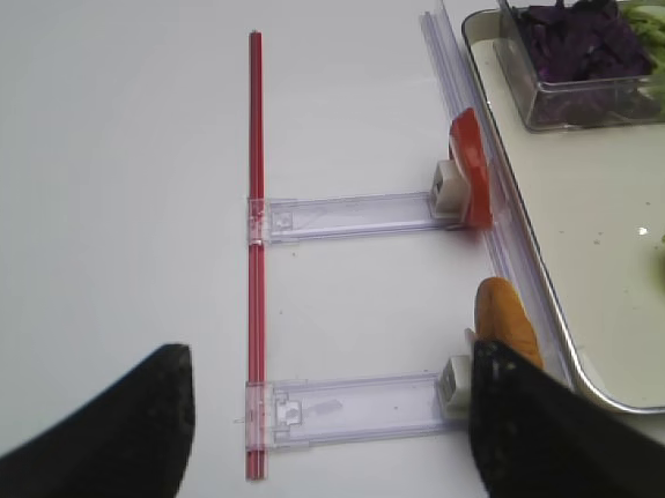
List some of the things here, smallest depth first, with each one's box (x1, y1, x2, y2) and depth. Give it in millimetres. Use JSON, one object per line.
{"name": "orange bread roll", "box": [474, 277, 544, 369], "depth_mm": 271}
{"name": "red plastic strip", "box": [246, 31, 266, 481], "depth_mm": 318}
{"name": "clear plastic rail", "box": [246, 373, 467, 449], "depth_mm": 332}
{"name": "red plastic piece", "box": [450, 107, 493, 229], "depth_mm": 373}
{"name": "white plastic block", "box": [430, 159, 471, 217], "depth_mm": 383}
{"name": "clear plastic rail", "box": [250, 192, 463, 244], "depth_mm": 411}
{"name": "purple cabbage", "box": [513, 0, 658, 126], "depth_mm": 458}

